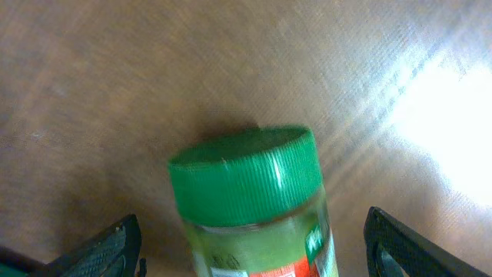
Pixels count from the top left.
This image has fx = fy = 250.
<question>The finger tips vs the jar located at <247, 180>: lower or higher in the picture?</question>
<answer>lower</answer>
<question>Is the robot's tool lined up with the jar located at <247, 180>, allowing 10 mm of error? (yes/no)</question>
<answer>no</answer>
